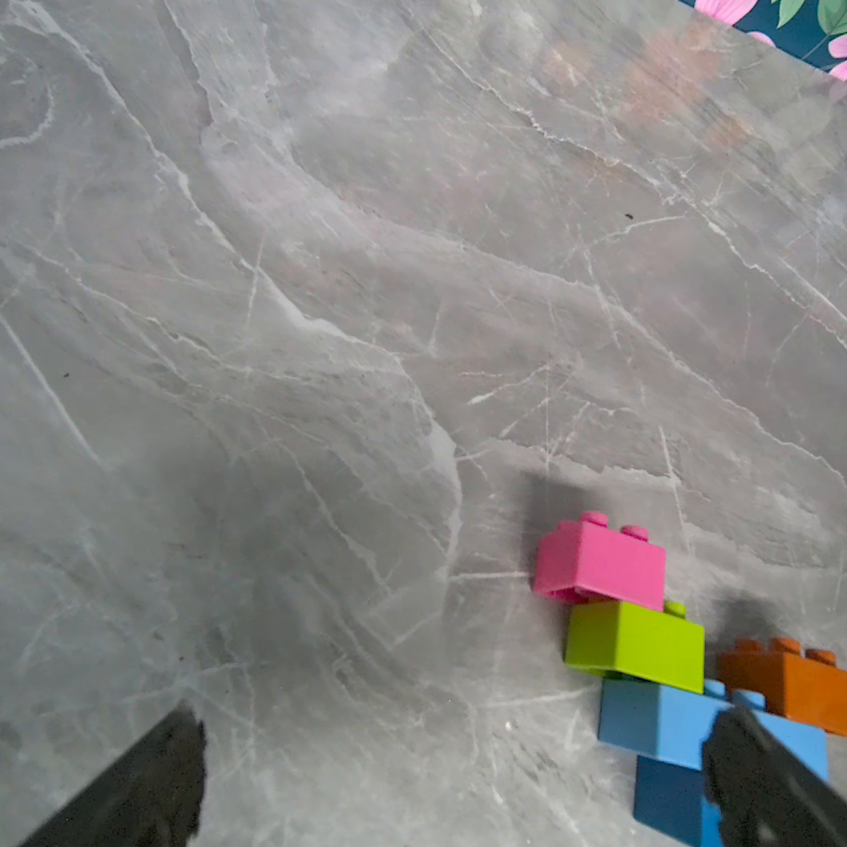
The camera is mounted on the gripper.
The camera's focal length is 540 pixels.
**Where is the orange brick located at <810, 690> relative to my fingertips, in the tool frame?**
11.3 cm to the right, 6.3 cm down, 5.9 cm forward

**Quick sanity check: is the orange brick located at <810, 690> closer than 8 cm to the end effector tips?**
No

